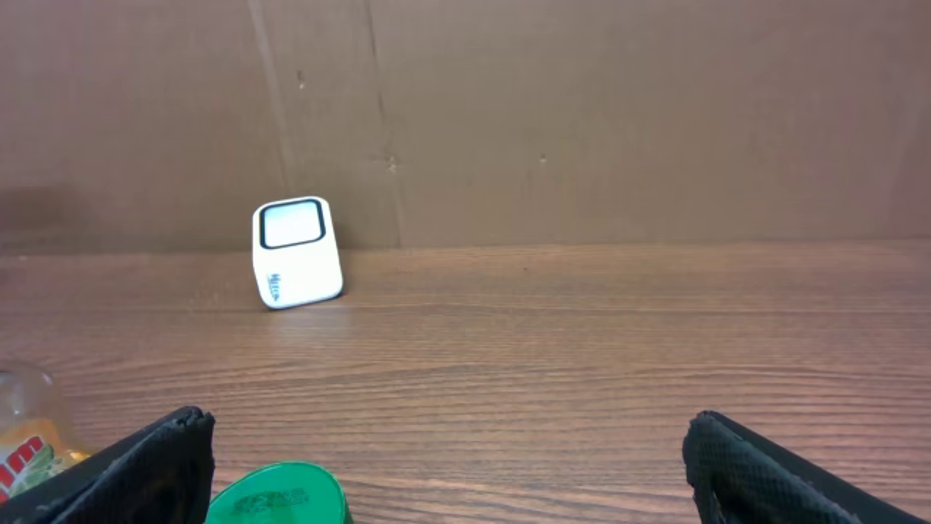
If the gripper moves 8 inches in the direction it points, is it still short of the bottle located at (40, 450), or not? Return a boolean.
false
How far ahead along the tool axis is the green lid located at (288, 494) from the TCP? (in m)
0.073
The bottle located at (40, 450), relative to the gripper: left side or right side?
left
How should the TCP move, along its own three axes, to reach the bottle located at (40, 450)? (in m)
0.205 to the left / 0.107 down / 0.095 forward
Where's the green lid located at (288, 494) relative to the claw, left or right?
left
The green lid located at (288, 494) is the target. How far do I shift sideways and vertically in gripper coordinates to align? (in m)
0.077 to the left / 0.109 down
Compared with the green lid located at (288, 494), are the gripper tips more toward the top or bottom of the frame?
top
